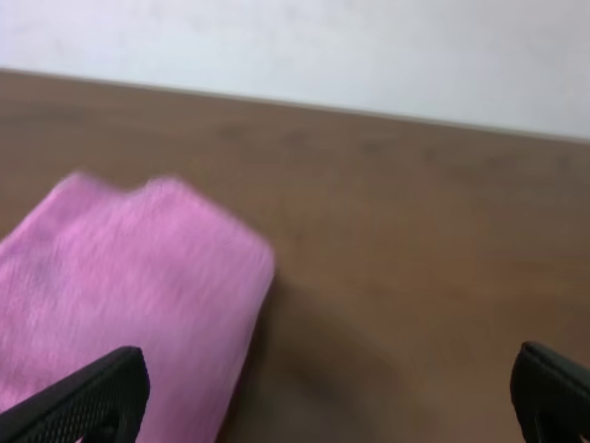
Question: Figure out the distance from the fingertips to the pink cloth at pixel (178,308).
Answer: 16.9 centimeters

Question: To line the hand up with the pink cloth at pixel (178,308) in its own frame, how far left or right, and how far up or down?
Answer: left 8.5 centimeters and down 8.0 centimeters

